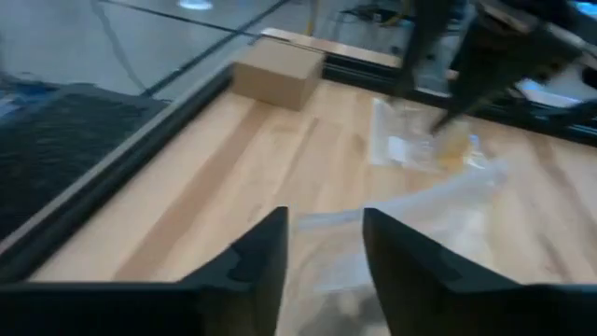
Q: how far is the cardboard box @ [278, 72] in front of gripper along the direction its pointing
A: ~33.1 cm
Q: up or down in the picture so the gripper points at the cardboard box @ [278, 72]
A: Up
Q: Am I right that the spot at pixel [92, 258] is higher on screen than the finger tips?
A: No
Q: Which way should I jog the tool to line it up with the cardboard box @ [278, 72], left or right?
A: Left
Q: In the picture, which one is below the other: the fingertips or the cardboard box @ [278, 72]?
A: The fingertips
